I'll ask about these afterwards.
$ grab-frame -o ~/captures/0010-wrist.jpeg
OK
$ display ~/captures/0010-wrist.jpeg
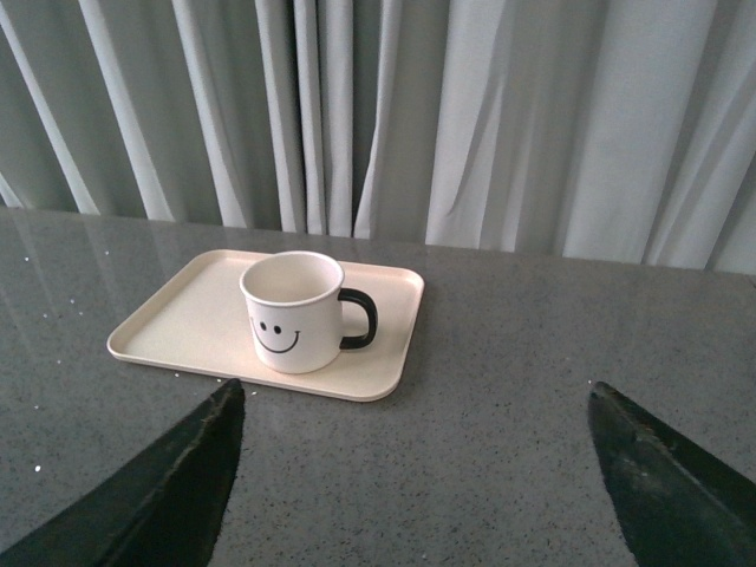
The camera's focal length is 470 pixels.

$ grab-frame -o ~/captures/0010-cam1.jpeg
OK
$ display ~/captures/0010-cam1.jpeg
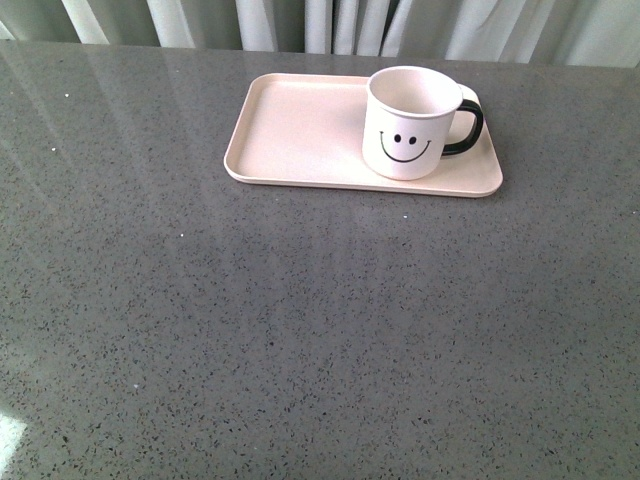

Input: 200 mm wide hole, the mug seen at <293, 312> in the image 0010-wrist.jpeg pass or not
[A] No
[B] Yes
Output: B
